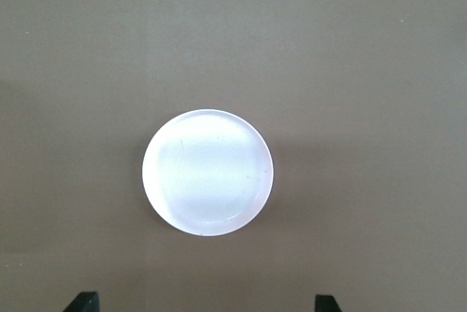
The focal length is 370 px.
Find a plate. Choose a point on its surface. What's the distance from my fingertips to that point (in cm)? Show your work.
Where the fingertips would meet: at (210, 303), depth ~ 16.4 cm
Plate: at (207, 170), depth ~ 53.5 cm
Forward = object depth - fingertip depth = 53.5 - 16.4 = 37.1 cm
Right of the fingertips ~ -2.8 cm
Down from the fingertips ~ -5.9 cm
Distance = sqrt(forward**2 + right**2 + down**2) = sqrt(37.1**2 + (-2.8)**2 + (-5.9)**2) = 37.7 cm
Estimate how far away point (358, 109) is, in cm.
52.6
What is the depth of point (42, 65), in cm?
49.7
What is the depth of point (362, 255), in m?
0.577
